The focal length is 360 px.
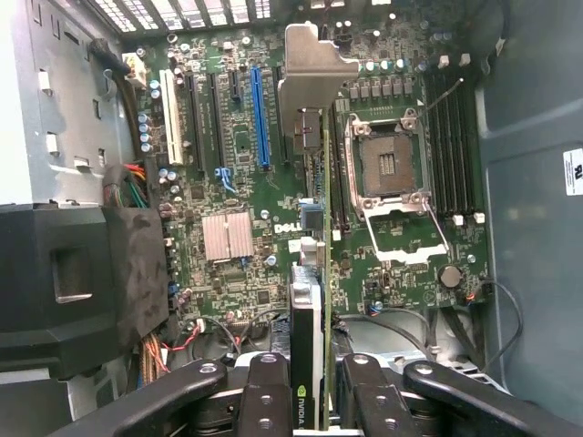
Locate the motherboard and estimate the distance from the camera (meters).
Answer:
(228, 182), 0.331 meters

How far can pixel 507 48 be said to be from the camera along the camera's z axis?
0.29 meters

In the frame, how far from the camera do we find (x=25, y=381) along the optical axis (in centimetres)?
20.9

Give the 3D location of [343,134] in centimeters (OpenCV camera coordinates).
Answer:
(5.0, -8.4, 34.0)

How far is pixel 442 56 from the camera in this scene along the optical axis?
1.060 feet

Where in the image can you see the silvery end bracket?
(314, 65)

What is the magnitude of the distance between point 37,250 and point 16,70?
101 millimetres

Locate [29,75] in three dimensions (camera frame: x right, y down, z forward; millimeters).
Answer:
(-152, -86, 207)

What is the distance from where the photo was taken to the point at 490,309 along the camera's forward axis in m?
0.35

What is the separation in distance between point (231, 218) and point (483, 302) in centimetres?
26.2

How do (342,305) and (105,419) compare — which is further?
(342,305)

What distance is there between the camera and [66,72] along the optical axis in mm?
242

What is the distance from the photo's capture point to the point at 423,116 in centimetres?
34.2

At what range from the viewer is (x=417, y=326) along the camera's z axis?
1.185 feet

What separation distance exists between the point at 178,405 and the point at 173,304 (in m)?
0.27

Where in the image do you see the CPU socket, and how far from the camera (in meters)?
[387, 163], 0.341 meters

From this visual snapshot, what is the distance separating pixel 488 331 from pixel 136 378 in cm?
33.1

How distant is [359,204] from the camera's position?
1.116 ft

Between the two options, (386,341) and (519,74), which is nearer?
(519,74)
